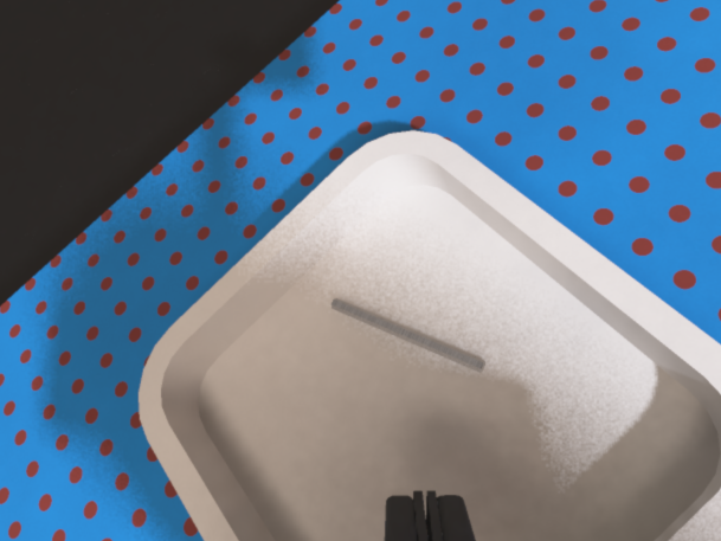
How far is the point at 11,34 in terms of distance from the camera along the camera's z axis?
1.920 metres

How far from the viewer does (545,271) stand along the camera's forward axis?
0.164 m

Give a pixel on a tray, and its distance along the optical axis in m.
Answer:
(384,413), 0.166 m

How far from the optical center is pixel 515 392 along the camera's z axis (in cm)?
15.6

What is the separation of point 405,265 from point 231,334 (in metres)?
0.060

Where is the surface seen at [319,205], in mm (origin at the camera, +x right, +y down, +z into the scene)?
(-12, -20, 176)

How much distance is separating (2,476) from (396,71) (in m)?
0.201

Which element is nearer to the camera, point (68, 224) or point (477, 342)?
point (477, 342)

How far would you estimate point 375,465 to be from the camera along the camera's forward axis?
0.528ft

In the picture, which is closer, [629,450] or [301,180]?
[629,450]

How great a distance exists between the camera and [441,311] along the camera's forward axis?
0.171 metres

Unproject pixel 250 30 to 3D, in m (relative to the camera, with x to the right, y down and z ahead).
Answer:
(-0.288, -0.629, 1.537)

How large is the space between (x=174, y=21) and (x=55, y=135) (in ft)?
1.519

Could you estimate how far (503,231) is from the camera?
0.167 metres

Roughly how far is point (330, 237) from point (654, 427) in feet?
0.345

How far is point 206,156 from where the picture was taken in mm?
230

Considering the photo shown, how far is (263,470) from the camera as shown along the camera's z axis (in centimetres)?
17.2
